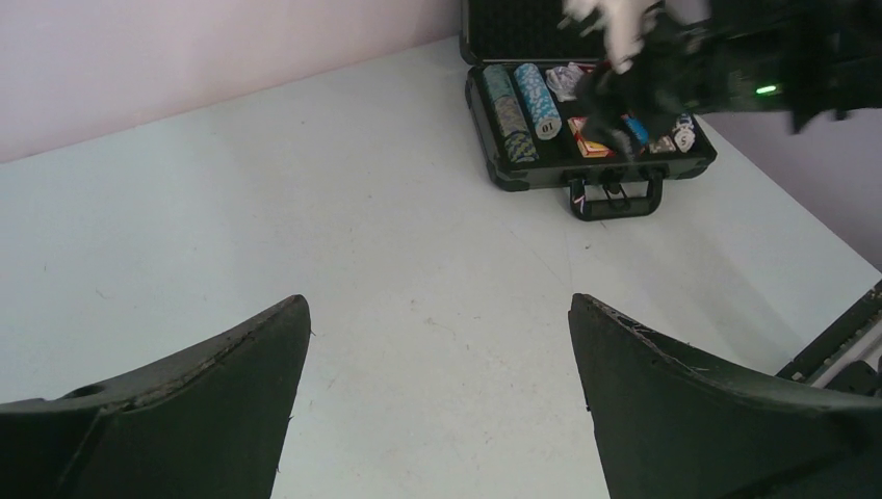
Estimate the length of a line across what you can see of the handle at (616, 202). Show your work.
Physical size ≈ 4.7 cm
Edges: (615, 184), (617, 217)
Size in pixels = √((617 − 615)² + (217 − 184)²) = 33 px
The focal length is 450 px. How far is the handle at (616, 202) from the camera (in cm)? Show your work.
Depth = focal length × physical size ÷ size in pixels = 450 × 4.7 ÷ 33 = 64.1 cm
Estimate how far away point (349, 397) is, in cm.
45.6
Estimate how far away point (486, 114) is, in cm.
62.4
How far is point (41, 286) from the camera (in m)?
0.474
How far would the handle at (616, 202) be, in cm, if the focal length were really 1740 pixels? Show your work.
Depth = focal length × physical size ÷ size in pixels = 1740 × 4.7 ÷ 33 = 247.8 cm
